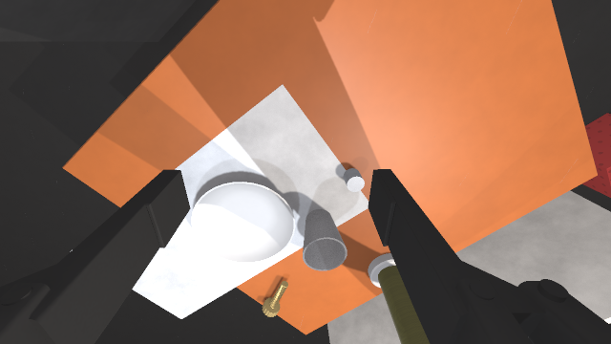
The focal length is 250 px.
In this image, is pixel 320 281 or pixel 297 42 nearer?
pixel 297 42

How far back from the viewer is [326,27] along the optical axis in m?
0.350

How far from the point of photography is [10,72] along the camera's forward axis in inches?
42.52

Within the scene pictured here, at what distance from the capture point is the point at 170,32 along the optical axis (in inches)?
41.40

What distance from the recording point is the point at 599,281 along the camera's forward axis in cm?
48.7

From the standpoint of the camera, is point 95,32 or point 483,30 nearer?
point 483,30

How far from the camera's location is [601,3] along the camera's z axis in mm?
1101

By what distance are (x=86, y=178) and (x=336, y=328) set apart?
0.742 m

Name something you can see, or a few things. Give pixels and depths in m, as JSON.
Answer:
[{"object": "cap", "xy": [353, 180], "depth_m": 0.426}, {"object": "bowl", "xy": [242, 222], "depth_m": 0.485}, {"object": "bolt", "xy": [272, 303], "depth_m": 0.566}, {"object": "cup", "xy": [325, 248], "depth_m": 0.467}]

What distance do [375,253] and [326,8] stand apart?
0.464 meters

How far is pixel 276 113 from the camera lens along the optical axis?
39.9 cm

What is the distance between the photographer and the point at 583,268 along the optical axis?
513mm

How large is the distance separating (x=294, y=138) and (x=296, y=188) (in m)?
0.097

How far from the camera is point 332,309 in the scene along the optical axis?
626mm

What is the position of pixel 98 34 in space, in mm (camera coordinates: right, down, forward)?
(-569, -377, 700)

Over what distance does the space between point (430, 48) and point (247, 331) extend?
2.239 meters

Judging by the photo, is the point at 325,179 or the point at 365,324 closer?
the point at 325,179

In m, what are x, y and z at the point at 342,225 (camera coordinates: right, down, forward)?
(0.074, 0.108, 0.510)
